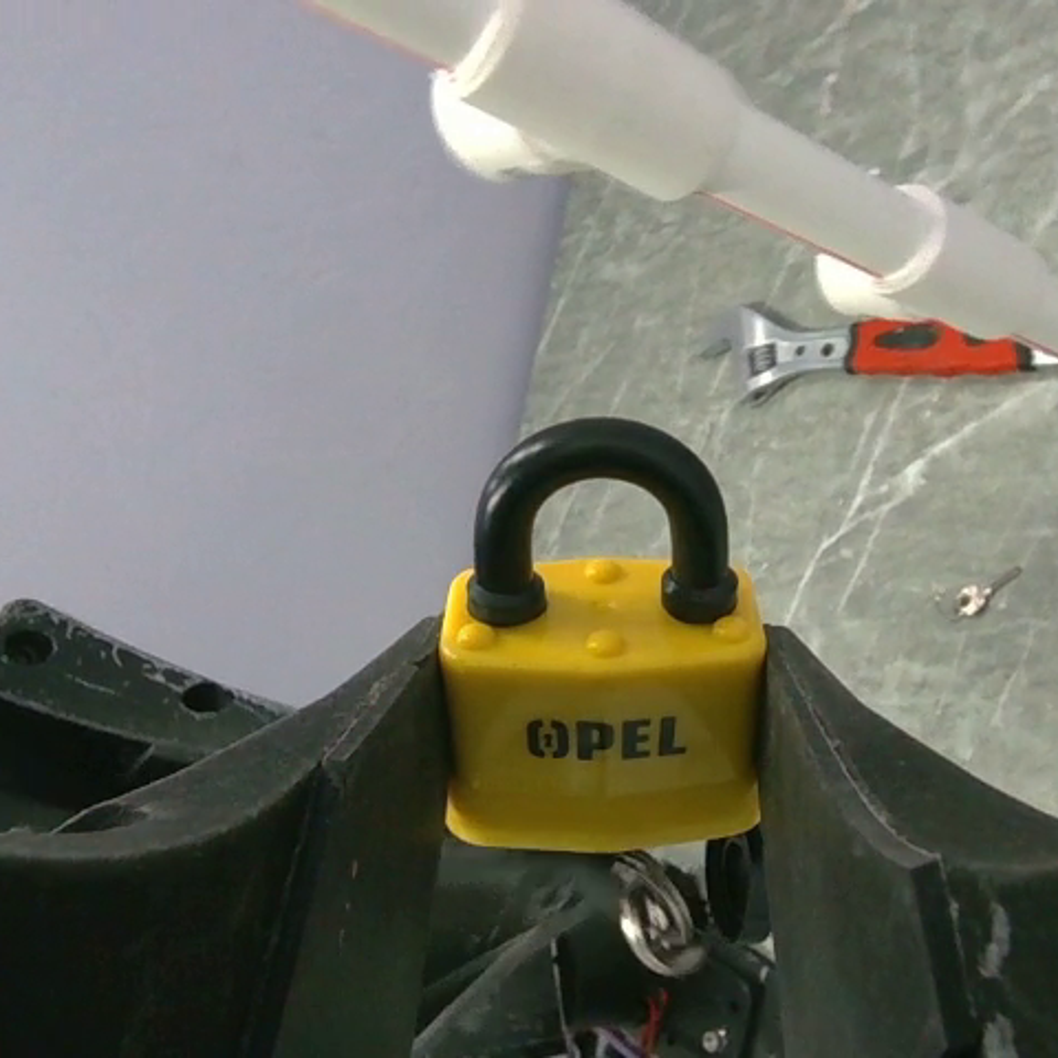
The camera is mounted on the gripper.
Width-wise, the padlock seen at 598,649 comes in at 1.7 inches.
